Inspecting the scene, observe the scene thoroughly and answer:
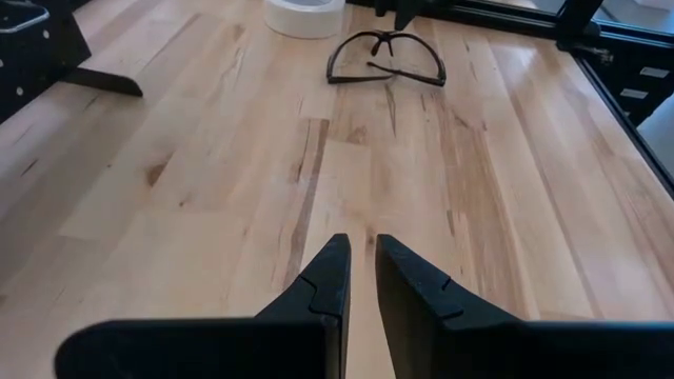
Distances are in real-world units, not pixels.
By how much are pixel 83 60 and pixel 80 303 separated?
25.9 centimetres

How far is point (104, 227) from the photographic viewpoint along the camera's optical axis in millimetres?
248

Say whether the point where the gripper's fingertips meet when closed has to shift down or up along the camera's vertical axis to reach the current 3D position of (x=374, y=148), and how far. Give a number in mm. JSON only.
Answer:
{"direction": "up", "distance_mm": 63}

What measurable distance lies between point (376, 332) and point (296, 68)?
0.32m

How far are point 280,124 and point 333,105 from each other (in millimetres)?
68

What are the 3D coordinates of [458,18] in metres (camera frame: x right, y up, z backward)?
(0.203, 0.298, -0.578)

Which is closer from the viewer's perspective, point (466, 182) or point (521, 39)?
point (466, 182)

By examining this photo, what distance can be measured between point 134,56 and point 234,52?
0.11m

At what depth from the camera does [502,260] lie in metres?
0.27

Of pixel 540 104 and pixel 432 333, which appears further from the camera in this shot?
pixel 540 104

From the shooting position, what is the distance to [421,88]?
0.43m

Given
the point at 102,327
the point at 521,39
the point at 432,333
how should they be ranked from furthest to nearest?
the point at 521,39 > the point at 432,333 > the point at 102,327

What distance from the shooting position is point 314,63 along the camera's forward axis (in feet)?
1.42

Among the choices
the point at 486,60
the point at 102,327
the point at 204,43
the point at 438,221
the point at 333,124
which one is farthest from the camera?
the point at 486,60

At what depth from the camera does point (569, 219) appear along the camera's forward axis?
0.31m

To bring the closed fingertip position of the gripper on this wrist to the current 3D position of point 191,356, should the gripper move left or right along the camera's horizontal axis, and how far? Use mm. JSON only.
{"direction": "left", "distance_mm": 26}

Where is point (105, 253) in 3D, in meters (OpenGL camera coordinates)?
(-0.163, -0.042, -0.235)

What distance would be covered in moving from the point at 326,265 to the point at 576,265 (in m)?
0.28

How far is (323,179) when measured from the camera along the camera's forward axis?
1.008ft

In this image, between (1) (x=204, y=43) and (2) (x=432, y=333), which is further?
(1) (x=204, y=43)

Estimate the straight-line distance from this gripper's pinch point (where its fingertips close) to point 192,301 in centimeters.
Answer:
16.3

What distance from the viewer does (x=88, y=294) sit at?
0.22 m

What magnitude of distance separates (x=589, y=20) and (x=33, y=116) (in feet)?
2.52

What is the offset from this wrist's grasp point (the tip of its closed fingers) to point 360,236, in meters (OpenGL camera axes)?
(0.007, -0.015, -0.162)

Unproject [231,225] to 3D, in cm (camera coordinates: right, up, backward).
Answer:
(-8.4, -2.5, -26.3)

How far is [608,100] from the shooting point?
47.2cm

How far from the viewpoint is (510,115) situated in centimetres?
41.3
